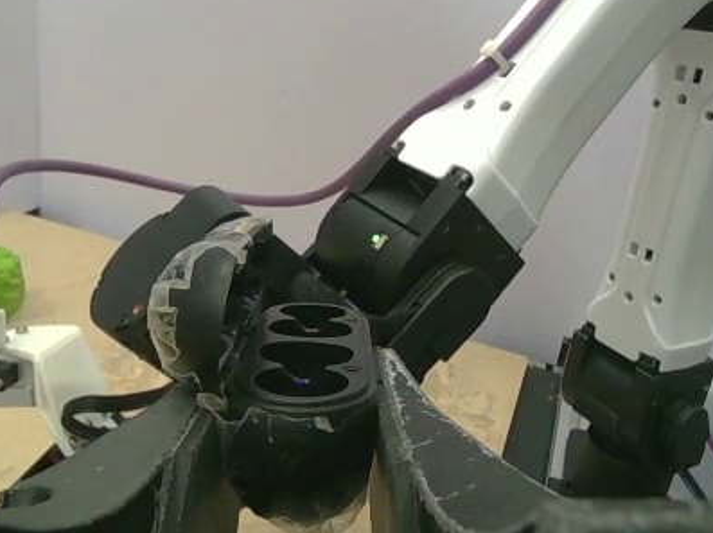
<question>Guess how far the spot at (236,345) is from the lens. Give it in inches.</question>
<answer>4.5 inches.</answer>
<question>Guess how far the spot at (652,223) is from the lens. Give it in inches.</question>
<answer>16.1 inches.</answer>
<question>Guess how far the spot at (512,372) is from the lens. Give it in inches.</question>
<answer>28.3 inches.</answer>
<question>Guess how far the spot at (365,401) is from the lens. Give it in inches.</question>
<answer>4.3 inches.</answer>
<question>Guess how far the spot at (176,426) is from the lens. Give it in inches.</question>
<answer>3.9 inches.</answer>
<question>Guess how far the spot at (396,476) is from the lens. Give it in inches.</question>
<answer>3.3 inches.</answer>
